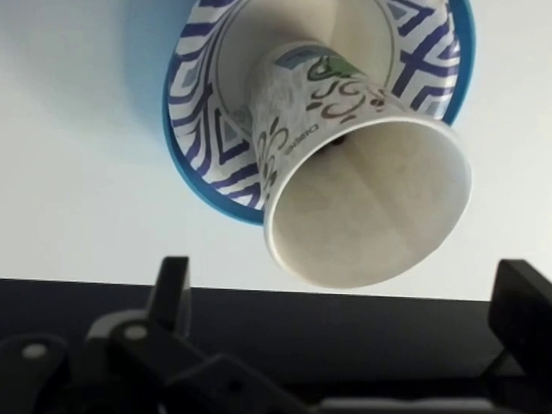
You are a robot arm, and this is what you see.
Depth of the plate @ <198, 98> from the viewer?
281 mm
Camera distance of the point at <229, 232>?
430 mm
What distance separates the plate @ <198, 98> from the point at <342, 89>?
79 mm
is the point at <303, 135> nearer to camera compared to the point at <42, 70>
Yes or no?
yes
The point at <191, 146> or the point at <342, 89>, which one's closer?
the point at <342, 89>
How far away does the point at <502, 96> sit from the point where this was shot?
429 mm
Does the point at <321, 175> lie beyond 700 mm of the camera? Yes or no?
no
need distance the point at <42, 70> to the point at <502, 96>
320 mm
